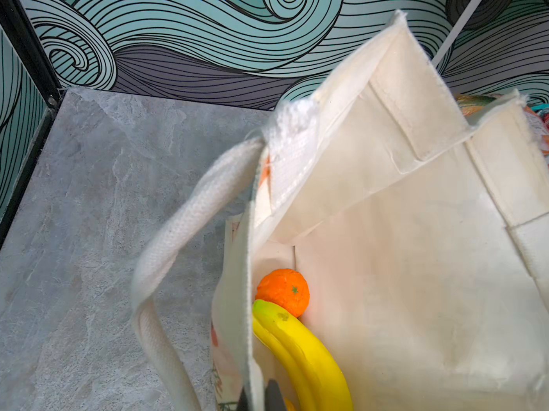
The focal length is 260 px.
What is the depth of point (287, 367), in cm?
30.2
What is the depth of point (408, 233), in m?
0.247
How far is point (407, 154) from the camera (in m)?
0.171
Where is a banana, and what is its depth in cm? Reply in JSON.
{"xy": [314, 371], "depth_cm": 27.7}
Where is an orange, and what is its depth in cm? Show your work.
Location: (282, 286)
Opposite edges: (262, 279), (309, 300)
Size in the image = sqrt((309 - 262)^2 + (300 - 279)^2) = 51 px
Physical size ≈ 6.6 cm
Distance from the camera = focal length * physical size / size in the image = 260 * 6.6 / 51 = 33.6 cm
